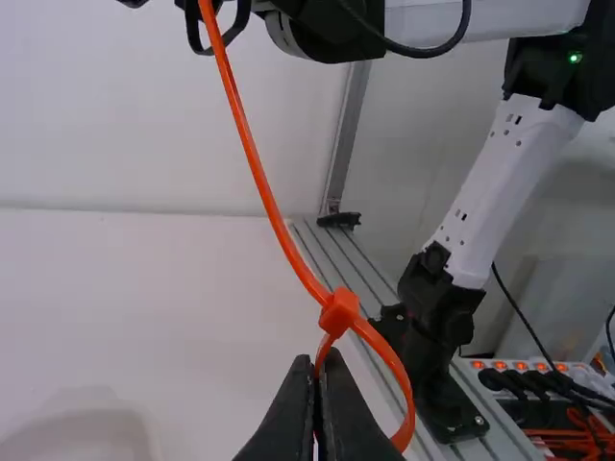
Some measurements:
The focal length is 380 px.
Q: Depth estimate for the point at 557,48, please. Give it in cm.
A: 32.2 centimetres.
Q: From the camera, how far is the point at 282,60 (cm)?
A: 76.6 centimetres.
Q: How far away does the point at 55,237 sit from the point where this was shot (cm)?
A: 68.1 centimetres.
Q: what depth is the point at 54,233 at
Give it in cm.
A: 69.4 centimetres.
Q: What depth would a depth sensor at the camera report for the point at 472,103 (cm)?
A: 93.2 centimetres.
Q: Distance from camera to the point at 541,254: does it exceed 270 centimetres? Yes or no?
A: No.
